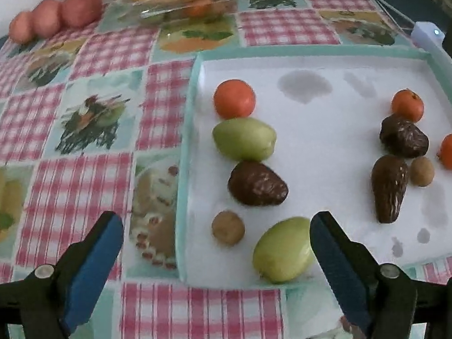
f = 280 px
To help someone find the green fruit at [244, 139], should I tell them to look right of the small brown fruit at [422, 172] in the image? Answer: no
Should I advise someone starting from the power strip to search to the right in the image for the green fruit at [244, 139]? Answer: no
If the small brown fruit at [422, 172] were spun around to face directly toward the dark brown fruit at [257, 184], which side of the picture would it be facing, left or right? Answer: left
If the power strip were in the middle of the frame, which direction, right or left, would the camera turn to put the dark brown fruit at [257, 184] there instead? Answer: left
